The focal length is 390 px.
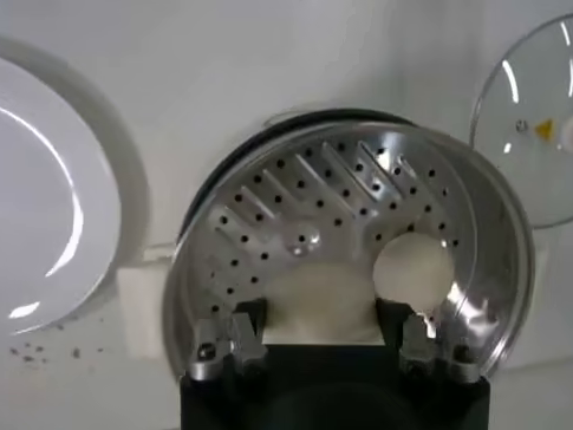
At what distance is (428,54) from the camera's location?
468mm

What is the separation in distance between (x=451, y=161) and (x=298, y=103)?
0.671 feet

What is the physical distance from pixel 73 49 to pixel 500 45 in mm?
499

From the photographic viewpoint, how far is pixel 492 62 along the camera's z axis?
483 millimetres

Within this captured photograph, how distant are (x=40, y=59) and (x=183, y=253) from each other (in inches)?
11.46

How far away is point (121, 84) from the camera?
1.392ft

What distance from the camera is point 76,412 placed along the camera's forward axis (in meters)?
0.54

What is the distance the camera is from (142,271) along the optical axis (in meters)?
0.29

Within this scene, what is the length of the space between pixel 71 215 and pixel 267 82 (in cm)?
27.1

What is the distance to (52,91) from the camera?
39.0 cm

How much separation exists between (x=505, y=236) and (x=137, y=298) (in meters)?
0.30

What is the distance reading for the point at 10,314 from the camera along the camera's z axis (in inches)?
18.67

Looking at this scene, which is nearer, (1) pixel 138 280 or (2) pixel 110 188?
(1) pixel 138 280

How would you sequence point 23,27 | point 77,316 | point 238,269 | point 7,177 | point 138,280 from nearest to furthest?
1. point 138,280
2. point 238,269
3. point 23,27
4. point 7,177
5. point 77,316

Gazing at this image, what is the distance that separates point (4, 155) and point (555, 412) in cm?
80.2

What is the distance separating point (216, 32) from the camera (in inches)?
16.69

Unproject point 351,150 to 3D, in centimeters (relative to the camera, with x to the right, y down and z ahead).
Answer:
(5.5, -5.4, 32.6)

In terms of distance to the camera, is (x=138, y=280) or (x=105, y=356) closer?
(x=138, y=280)

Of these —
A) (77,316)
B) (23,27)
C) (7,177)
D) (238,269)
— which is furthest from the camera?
(77,316)

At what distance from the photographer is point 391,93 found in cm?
47.5

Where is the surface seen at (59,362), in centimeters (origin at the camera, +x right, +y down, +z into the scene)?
(-29.6, 19.2, 51.4)

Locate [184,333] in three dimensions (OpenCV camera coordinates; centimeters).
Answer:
(-8.3, 9.8, 32.1)

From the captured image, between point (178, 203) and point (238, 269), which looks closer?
point (238, 269)
